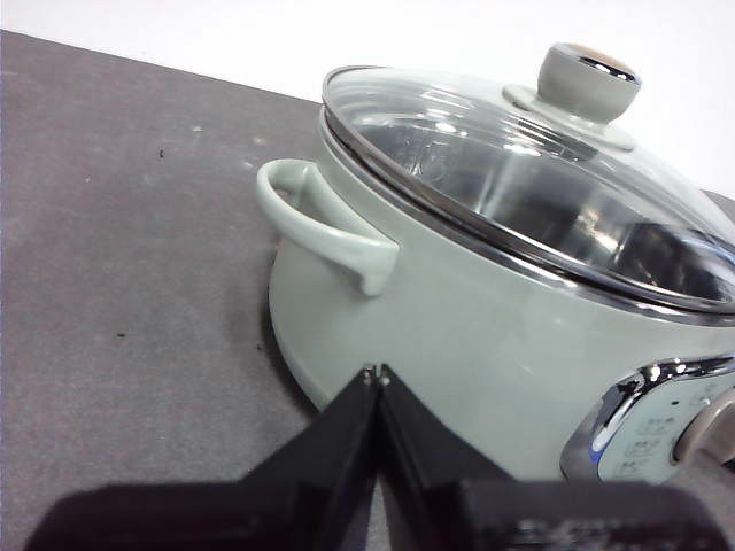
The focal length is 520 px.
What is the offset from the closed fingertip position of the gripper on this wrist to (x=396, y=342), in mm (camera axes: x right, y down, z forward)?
(9, 2, 96)

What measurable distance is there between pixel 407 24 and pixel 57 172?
1.674ft

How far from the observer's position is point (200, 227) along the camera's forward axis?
39.6 centimetres

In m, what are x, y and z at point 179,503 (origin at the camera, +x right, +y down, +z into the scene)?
(-0.020, 0.024, 0.055)

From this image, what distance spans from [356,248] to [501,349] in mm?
71

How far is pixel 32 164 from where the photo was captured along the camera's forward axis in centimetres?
40.0

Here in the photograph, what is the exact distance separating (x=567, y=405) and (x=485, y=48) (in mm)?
683

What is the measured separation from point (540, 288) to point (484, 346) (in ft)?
0.110

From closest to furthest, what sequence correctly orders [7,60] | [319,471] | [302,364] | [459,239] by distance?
[319,471] < [459,239] < [302,364] < [7,60]

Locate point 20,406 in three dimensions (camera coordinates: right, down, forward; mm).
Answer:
(-163, 60, 240)

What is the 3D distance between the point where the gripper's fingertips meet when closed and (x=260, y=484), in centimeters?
7.6

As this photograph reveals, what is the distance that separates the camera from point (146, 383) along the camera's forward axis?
27.0 cm

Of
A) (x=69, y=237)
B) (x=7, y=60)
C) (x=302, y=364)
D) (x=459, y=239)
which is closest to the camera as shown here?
(x=459, y=239)

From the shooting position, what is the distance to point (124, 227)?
36.9cm

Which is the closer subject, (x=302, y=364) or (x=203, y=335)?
(x=302, y=364)

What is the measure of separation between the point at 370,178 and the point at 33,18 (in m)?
0.620

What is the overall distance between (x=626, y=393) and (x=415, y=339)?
3.45 inches

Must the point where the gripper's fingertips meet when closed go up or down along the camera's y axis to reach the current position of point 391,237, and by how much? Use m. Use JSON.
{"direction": "up", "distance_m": 0.043}

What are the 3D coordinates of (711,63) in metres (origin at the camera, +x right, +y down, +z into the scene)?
(0.552, -0.351, 0.860)

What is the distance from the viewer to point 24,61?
0.554 meters

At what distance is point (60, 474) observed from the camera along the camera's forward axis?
0.221 m

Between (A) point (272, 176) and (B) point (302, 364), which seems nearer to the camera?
(A) point (272, 176)

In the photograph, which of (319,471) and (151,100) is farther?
(151,100)

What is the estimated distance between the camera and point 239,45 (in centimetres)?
69.0

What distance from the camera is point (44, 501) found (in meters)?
0.211

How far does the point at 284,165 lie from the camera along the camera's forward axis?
0.246 m

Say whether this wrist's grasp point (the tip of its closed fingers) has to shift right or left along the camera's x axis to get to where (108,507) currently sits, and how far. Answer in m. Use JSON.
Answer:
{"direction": "left", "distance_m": 0.028}
